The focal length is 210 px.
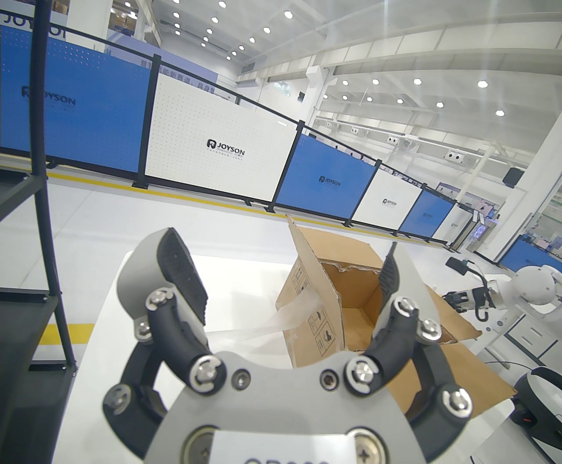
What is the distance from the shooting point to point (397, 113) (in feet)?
24.342

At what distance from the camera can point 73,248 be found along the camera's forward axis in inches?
46.75

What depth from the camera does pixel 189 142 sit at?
6.931 ft

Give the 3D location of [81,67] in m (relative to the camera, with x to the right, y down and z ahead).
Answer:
(-1.642, -1.325, 1.507)

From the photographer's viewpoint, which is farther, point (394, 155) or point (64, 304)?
point (394, 155)

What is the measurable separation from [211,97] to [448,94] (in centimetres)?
765.7

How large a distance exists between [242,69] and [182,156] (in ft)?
26.016

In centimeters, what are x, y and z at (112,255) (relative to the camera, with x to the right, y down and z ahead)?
(-108.1, 14.5, 125.5)

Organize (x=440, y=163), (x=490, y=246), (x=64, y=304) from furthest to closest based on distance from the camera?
(x=440, y=163) > (x=490, y=246) > (x=64, y=304)

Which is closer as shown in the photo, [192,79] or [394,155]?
[192,79]

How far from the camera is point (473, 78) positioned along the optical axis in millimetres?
5150

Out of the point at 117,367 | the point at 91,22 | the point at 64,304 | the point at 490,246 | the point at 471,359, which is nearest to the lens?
the point at 117,367

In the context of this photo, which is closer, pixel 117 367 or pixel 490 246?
pixel 117 367

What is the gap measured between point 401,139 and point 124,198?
27.842 ft

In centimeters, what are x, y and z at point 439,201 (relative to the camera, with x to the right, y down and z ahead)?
(328.0, -67.6, 439.7)

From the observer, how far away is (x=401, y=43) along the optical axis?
524.3cm

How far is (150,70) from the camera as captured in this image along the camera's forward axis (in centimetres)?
169.4

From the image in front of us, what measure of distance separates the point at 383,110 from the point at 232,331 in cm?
924.2

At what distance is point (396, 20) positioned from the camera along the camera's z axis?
15.581 ft

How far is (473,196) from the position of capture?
6493 millimetres

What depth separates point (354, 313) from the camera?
63.5cm

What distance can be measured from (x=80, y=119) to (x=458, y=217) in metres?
7.007

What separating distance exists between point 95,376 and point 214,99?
2.305 m
